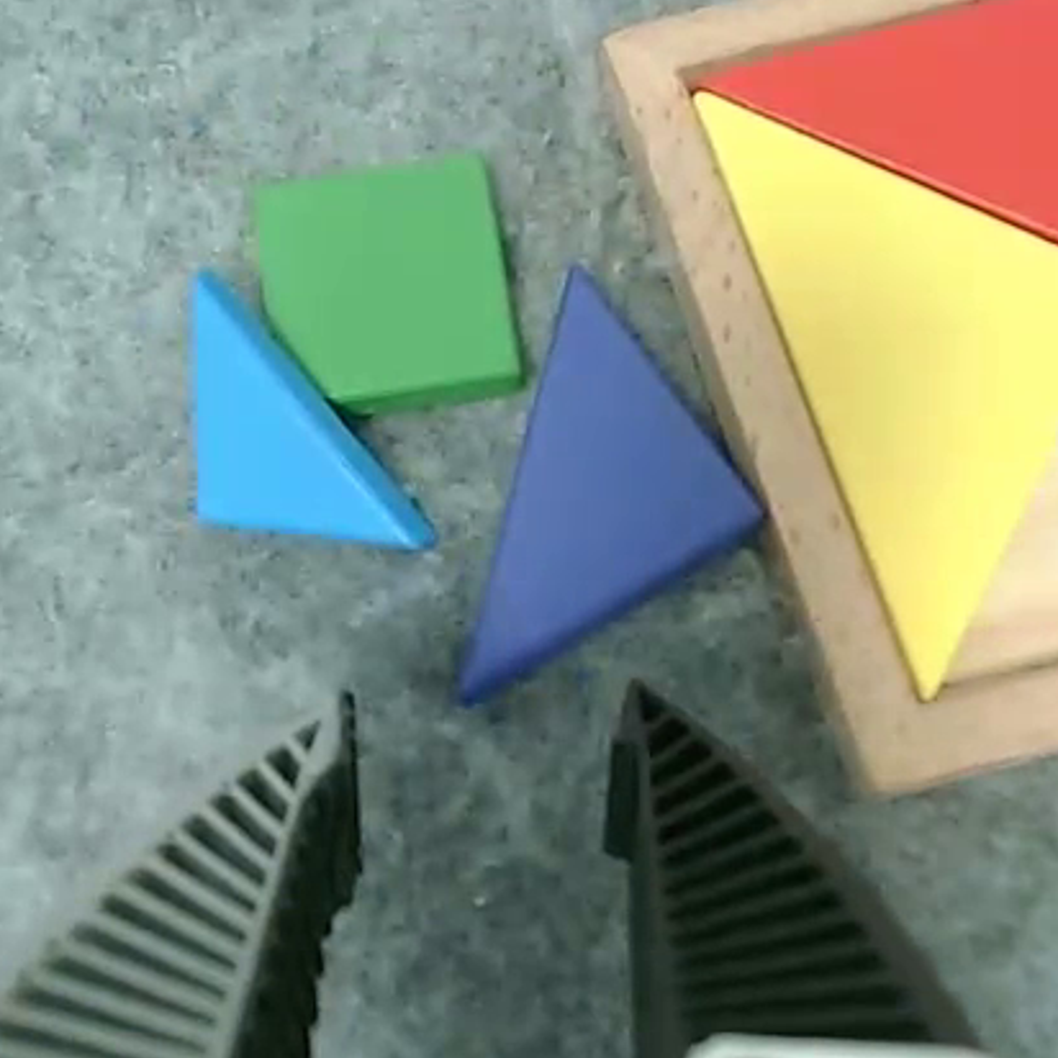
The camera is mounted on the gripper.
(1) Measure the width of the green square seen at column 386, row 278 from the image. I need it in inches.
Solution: 1.4
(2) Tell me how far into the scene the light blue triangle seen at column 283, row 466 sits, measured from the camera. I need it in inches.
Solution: 6.3
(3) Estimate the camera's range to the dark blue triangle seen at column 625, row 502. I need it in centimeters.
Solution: 15.8
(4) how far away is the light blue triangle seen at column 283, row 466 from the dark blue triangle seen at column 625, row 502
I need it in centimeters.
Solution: 4.7
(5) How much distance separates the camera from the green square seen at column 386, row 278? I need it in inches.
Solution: 6.7
